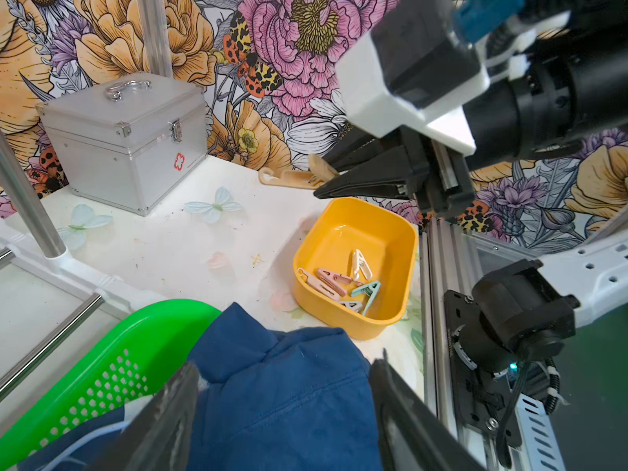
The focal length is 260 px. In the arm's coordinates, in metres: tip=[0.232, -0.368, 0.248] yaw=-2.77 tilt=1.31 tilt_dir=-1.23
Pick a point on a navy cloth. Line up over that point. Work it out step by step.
Navy cloth: at (278, 400)
Spot straight below the gripper: (264, 449)
Offset right in the image ≈ 0.008 m
Offset up in the image ≈ 0.026 m
Image right, in the arm's axes = (cos(yaw), sin(yaw)) = (cos(-2.77), sin(-2.77)) = (-0.932, -0.363)
Image up, in the arm's axes = (-sin(yaw), cos(yaw)) = (0.363, -0.932)
Move = offset right × image right + offset up × image up = 0.008 × (-0.932, -0.363) + 0.026 × (0.363, -0.932) = (0.002, -0.027) m
New position = tip + move = (0.232, -0.368) + (0.002, -0.027) = (0.234, -0.395) m
Length of the move = √(0.002² + (-0.027)²) = 0.027 m
Lined up before the move (within 0.02 m)? 0.027 ≥ 0.02, so no
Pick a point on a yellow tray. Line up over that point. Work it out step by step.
Yellow tray: at (328, 318)
Spot straight below the gripper: (264, 449)
Offset right in the image ≈ 0.090 m
Offset up in the image ≈ 0.163 m
Image right, in the arm's axes = (cos(yaw), sin(yaw)) = (cos(-2.77), sin(-2.77)) = (-0.932, -0.363)
Image up, in the arm's axes = (-sin(yaw), cos(yaw)) = (0.363, -0.932)
Move = offset right × image right + offset up × image up = 0.090 × (-0.932, -0.363) + 0.163 × (0.363, -0.932) = (-0.025, -0.185) m
New position = tip + move = (0.232, -0.368) + (-0.025, -0.185) = (0.207, -0.553) m
Length of the move = √((-0.025)² + (-0.185)²) = 0.187 m
Lined up before the move (within 0.02 m)? 0.187 ≥ 0.02, so no
